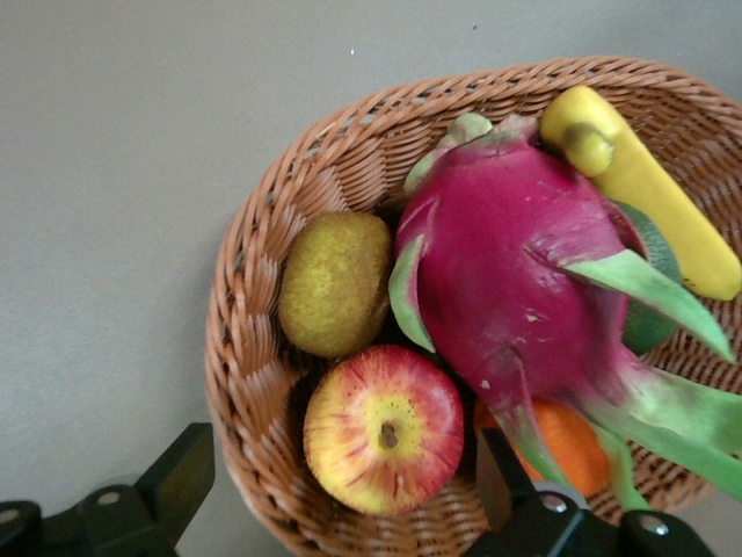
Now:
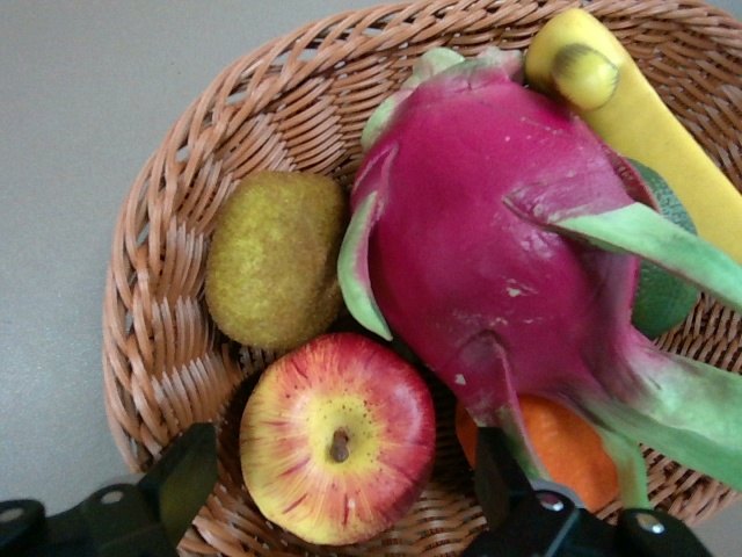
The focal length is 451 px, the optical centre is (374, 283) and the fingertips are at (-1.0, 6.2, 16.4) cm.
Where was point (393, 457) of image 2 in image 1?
[432, 444]
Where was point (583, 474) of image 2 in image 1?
[581, 464]
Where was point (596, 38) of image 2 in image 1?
[598, 115]
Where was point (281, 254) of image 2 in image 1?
[345, 282]
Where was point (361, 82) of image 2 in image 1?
[405, 139]
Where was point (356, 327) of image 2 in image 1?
[401, 341]
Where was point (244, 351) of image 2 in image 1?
[300, 357]
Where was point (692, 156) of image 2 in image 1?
[676, 201]
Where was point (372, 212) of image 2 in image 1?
[420, 251]
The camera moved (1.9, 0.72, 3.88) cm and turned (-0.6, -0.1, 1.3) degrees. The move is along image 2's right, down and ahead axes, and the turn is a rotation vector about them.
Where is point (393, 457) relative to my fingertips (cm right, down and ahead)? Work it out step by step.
Same point in image 1: (432, 444)
Lens distortion: small
With the camera's turn undone = (432, 444) rotated by (0.6, 0.1, -1.3) degrees = (436, 437)
Parallax in x = 436 - 393 = 43 px
Pixels from centre = 436 - 374 = 62 px
Depth = (focal length · move right - pixels from centre · move ahead) / parallax = (451 · 1.9 - 62 · 3.88) / 43 = (856.9 - 240.56) / 43 = 616.34 / 43 = 14.3 cm
Right of the camera = (x - centre x) · depth / focal length = (393 - 374) · 14.3 / 451 = 0.6 cm
Down from the camera = (y - centre y) · depth / focal length = (457 - 283) · 14.3 / 451 = 5.5 cm
From the fingertips = (right, down, depth) - fingertips = (0.6, 5.5, 14.3) - (-1.0, 6.2, 16.4) = (1.6, -0.7, -2.1) cm
Is that point where the fingertips would close? yes
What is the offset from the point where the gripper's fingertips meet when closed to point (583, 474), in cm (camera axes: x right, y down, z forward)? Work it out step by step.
Same point in image 1: (581, 464)
Lens distortion: small
With the camera's turn undone = (581, 464) rotated by (0.6, 0.1, -1.3) degrees = (585, 454)
Parallax in y = 454 - 474 = -20 px
Pixels from centre = 454 - 283 = 171 px
Depth = (focal length · move down - pixels from centre · move ahead) / parallax = (451 · 0.72 - 171 · 3.88) / (-20) = (324.72 - 663.48) / (-20) = -338.76 / (-20) = 16.9 cm
Right of the camera = (x - centre x) · depth / focal length = (583 - 374) · 16.9 / 451 = 7.8 cm
Down from the camera = (y - centre y) · depth / focal length = (474 - 283) · 16.9 / 451 = 7.2 cm
From the fingertips = (right, down, depth) - fingertips = (7.8, 7.2, 16.9) - (-1.0, 6.2, 16.4) = (8.8, 1.0, 0.5) cm
Is that point where the fingertips would close? no
